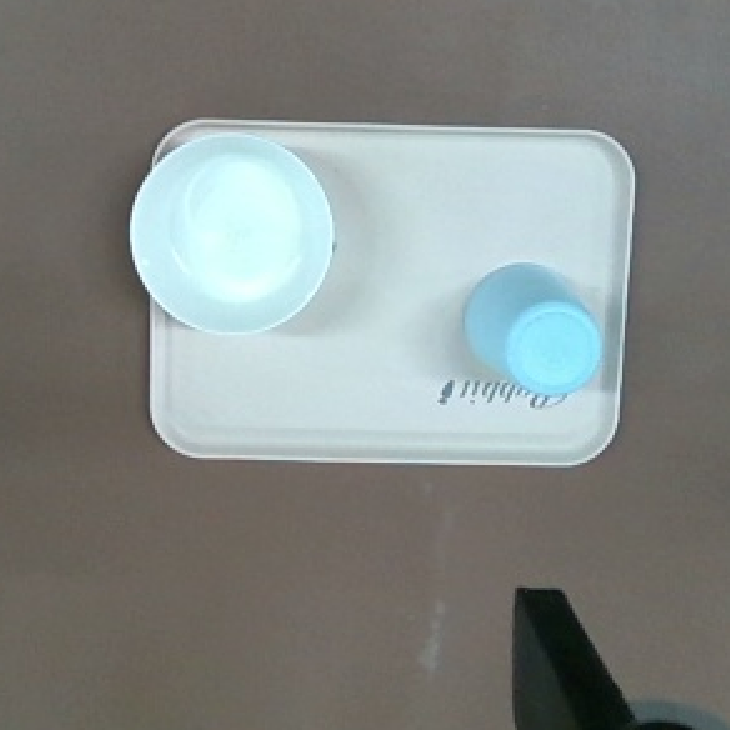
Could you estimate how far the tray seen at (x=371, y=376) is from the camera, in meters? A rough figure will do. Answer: 0.63 meters
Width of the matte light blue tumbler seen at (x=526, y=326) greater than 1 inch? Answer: Yep
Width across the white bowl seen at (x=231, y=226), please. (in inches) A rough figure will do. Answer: 5 inches
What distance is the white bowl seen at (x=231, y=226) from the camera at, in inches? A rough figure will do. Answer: 24 inches
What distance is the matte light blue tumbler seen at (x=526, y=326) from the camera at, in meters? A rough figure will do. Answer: 0.54 meters
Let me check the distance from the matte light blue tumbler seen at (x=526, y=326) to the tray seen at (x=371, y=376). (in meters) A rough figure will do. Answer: 0.13 meters
